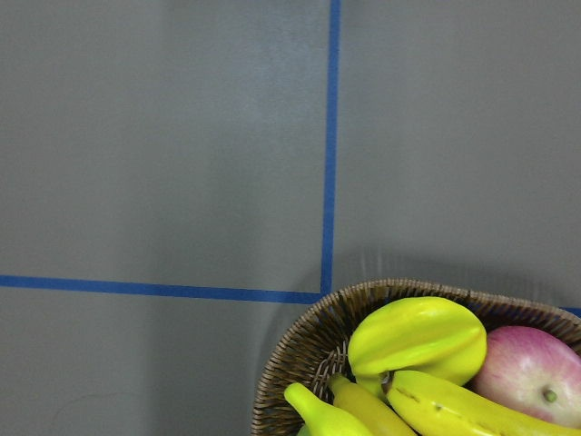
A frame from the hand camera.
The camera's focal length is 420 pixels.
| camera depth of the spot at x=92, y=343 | 36.6 cm |
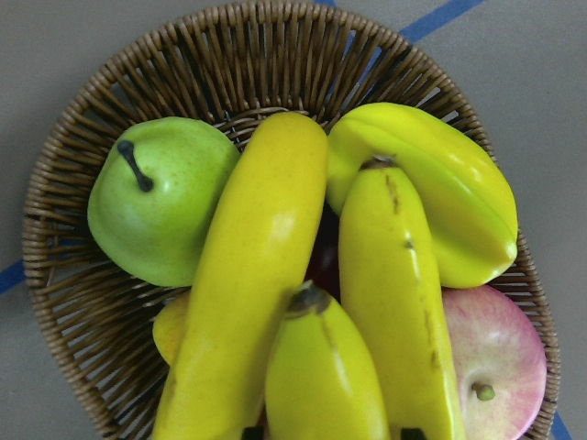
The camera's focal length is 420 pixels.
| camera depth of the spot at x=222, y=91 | 21.3 cm |
